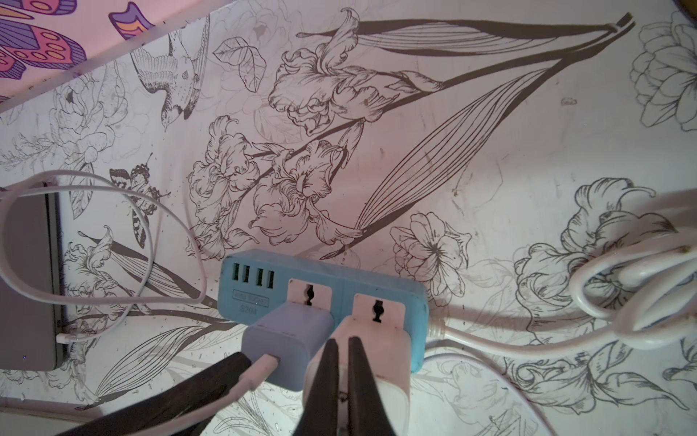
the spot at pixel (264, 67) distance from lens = 8.8in
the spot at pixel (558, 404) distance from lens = 6.2in
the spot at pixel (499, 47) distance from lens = 6.7in
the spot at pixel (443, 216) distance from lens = 7.0in
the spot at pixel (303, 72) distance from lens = 8.4in
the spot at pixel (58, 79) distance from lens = 12.8in
